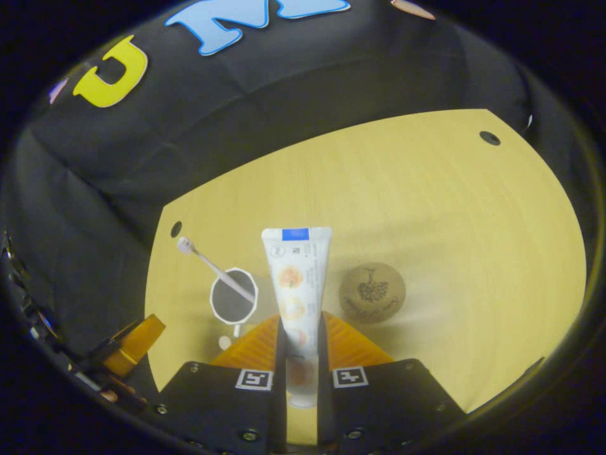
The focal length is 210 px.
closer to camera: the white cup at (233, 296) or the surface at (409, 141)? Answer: the white cup at (233, 296)
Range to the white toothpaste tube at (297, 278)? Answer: 12.2 cm
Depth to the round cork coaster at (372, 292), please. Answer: 23.7 cm
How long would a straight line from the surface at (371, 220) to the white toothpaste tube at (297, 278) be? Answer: 21.1 cm
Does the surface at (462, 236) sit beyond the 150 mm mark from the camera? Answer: yes
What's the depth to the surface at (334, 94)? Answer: 38.8 cm
